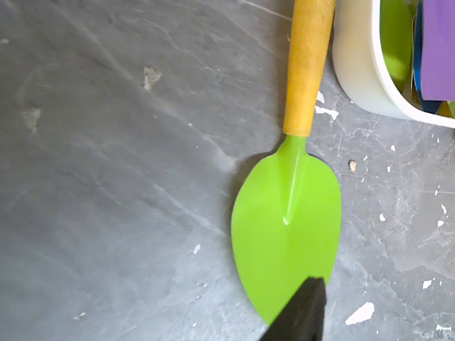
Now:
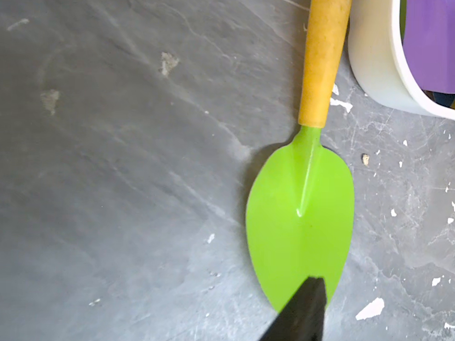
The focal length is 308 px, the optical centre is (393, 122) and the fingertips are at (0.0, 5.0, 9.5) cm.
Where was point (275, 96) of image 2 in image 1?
[260, 106]
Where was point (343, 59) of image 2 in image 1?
[328, 68]
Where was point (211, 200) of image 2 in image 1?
[196, 211]
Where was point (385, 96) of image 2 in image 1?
[371, 103]
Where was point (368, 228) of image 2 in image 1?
[356, 234]
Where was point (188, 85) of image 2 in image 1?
[171, 99]
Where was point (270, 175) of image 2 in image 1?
[255, 185]
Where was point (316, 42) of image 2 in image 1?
[299, 52]
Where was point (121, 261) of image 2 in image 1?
[106, 275]
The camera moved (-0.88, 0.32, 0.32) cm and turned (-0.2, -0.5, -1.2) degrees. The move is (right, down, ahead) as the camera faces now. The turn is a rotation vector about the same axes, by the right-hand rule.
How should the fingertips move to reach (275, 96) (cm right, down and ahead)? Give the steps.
Same point in image 1: (260, 106)
Lens distortion: small, but non-square pixels can throw off triangulation
Depth by eye ≈ 19.1 cm
Right of the camera = (x − centre x) × depth ÷ focal length = (275 − 393) × 19.1 ÷ 308 = -7.3 cm
Down from the camera = (y − centre y) × depth ÷ focal length = (96 − 122) × 19.1 ÷ 308 = -1.6 cm
Offset = (right, down, depth) − fingertips = (-7.3, -1.6, 19.1) − (0.0, 5.0, 9.5) = (-7.3, -6.6, 9.6) cm
Would closing now pinch that exact spot? no
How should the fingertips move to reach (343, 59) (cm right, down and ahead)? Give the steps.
Same point in image 1: (328, 68)
Lens distortion: small
Without the rotation = (328, 68) rotated by (0.2, 0.5, 1.2) degrees = (332, 66)
Shift in x = 332 − 343 = -11 px
Pixels from centre = 332 − 393 = -61 px
Depth = (focal length × move right − pixels from centre × move ahead) ÷ shift = (308 × (-0.88) − (-61) × 0.32) ÷ (-11) = (-271.04 − (-19.52)) ÷ (-11) = -251.52 ÷ (-11) = 22.9 cm
Right of the camera ≈ -3.7 cm
Down from the camera ≈ -4.3 cm
Offset = (right, down, depth) − fingertips = (-3.7, -4.3, 22.9) − (0.0, 5.0, 9.5) = (-3.7, -9.3, 13.4) cm
Would closing now pinch that exact spot? no
